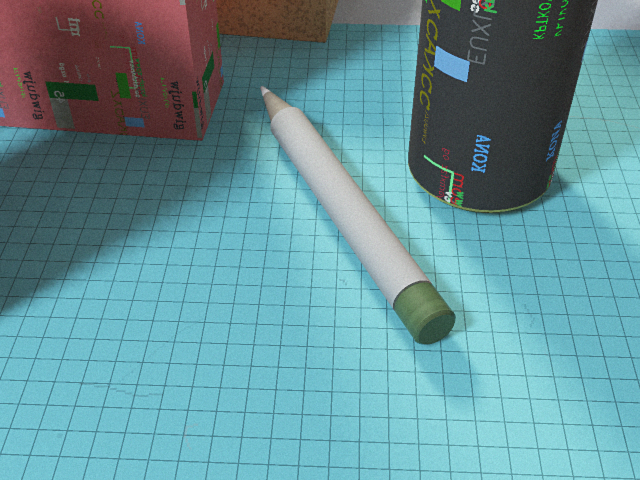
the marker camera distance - 27 cm
